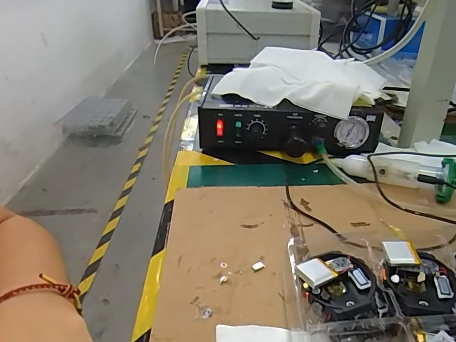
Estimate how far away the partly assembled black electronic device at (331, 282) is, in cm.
24.2
